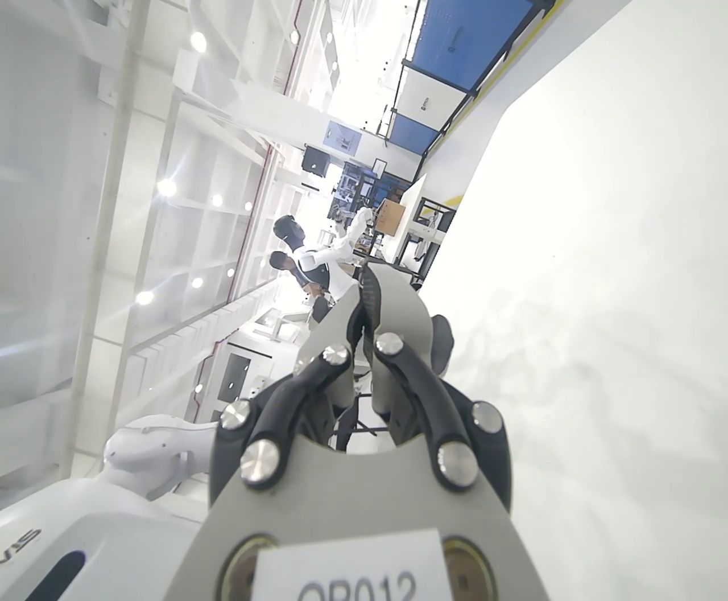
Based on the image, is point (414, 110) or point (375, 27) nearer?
point (414, 110)

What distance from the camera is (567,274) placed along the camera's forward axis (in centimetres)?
24.9

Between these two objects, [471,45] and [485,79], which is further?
[485,79]

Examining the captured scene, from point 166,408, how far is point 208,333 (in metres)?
1.65

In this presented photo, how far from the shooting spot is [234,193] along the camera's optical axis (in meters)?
4.69

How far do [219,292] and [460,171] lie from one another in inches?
200.40

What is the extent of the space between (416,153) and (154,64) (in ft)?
12.69

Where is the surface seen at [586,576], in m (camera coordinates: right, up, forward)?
(0.130, -0.175, 0.151)

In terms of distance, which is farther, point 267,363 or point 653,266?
point 267,363

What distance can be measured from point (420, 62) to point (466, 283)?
11.865 ft

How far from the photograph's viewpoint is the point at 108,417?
3.56 meters

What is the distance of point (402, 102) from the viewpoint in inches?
147.14

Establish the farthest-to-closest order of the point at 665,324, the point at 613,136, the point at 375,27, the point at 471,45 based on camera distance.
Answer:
the point at 375,27 > the point at 471,45 > the point at 613,136 > the point at 665,324

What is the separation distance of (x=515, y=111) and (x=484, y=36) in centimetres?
292.9

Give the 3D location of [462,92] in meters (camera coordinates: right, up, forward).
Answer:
(1.164, 2.391, 3.172)

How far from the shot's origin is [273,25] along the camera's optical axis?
4178 millimetres

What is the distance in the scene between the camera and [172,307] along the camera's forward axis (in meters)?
4.38

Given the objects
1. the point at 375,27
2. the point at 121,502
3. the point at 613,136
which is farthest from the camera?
the point at 375,27

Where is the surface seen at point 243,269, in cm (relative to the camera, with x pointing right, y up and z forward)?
(-267.9, 36.1, 546.3)

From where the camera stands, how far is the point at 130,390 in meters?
3.89

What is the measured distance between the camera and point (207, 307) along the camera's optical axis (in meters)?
5.09

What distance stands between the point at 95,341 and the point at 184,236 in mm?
1850

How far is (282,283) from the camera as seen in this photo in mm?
6093
